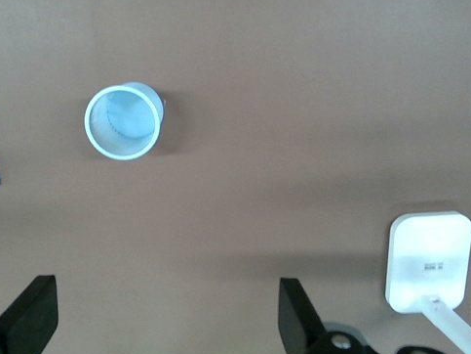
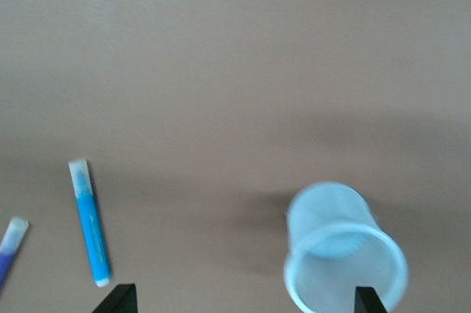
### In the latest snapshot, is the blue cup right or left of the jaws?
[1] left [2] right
[2]

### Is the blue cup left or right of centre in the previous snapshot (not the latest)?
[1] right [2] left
[2]

